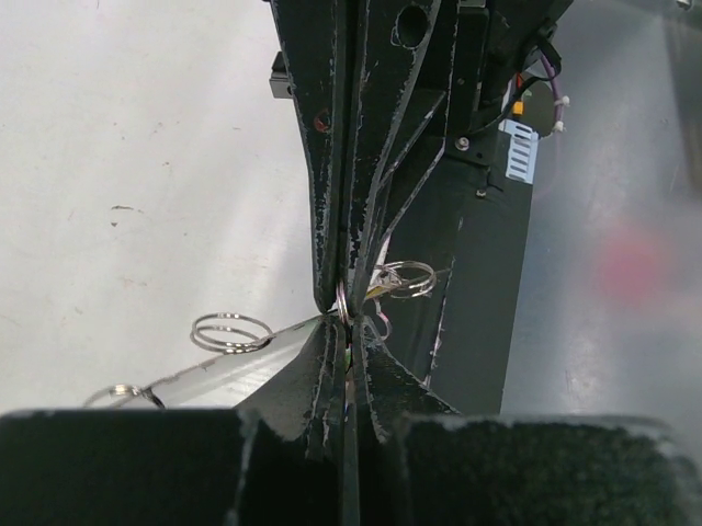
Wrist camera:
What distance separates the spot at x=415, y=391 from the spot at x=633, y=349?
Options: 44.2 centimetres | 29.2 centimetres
44.2 centimetres

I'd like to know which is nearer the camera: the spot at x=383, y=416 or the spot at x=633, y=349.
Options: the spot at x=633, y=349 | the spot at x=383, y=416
the spot at x=383, y=416

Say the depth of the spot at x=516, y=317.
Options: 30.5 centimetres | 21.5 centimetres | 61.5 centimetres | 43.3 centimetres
43.3 centimetres

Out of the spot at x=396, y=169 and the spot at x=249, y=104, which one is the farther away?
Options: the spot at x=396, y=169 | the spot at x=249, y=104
the spot at x=249, y=104

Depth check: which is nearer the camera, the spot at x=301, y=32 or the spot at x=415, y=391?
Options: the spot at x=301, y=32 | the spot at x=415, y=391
the spot at x=415, y=391

